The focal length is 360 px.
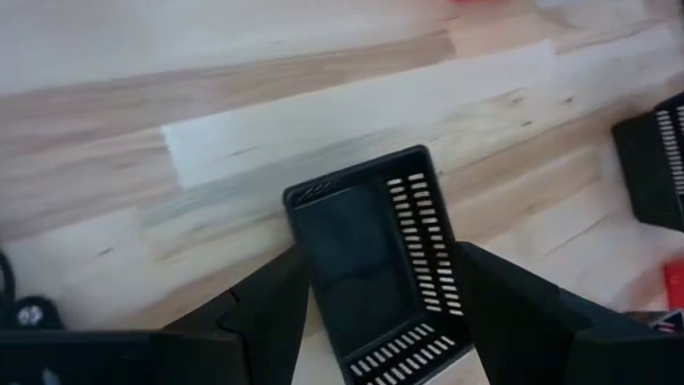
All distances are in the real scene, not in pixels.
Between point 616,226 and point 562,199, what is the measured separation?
0.107 m

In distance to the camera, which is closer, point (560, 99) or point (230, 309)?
point (230, 309)

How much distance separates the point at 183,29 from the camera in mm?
252

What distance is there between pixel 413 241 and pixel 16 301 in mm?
256

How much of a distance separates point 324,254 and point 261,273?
0.641ft

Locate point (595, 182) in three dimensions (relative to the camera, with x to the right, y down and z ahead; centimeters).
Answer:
(30.9, -1.2, 43.3)

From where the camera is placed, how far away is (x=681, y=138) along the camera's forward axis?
46.2cm

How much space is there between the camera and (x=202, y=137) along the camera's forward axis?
0.252 meters

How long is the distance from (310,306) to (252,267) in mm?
54

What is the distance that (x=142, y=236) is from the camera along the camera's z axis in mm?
233

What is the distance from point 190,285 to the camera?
0.796ft

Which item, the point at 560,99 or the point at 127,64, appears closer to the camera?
the point at 127,64

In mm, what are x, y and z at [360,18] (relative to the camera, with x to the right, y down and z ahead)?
(16, -149, 311)

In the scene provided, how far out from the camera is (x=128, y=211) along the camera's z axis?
23.1 centimetres

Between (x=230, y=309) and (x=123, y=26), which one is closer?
(x=230, y=309)

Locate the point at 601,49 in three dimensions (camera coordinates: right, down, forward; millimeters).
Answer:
(331, -182, 455)

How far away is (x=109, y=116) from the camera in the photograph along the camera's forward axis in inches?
9.08

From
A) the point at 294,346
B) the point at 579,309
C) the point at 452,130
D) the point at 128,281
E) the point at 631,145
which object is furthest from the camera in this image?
the point at 631,145

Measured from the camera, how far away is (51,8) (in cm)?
22.2

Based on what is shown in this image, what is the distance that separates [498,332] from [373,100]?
10.08 inches

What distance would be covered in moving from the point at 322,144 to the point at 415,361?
0.580ft

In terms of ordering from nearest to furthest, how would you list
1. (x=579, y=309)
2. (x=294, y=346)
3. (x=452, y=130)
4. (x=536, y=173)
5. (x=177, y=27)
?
(x=579, y=309)
(x=294, y=346)
(x=177, y=27)
(x=452, y=130)
(x=536, y=173)

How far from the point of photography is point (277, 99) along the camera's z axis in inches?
10.86
